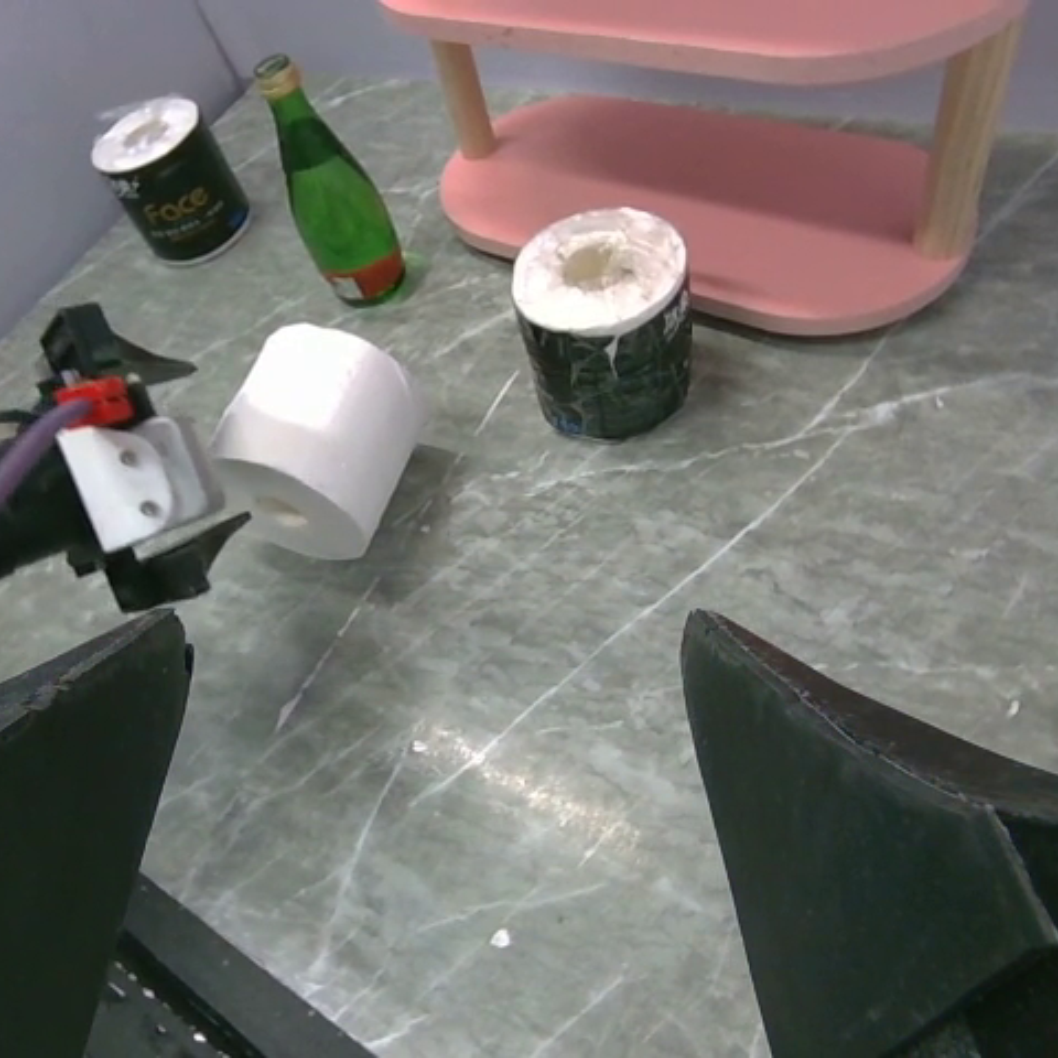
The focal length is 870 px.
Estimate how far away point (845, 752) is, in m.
0.085
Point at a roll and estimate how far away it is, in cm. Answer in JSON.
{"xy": [320, 428], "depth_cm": 49.1}
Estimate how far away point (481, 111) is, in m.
0.679
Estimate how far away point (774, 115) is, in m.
0.664
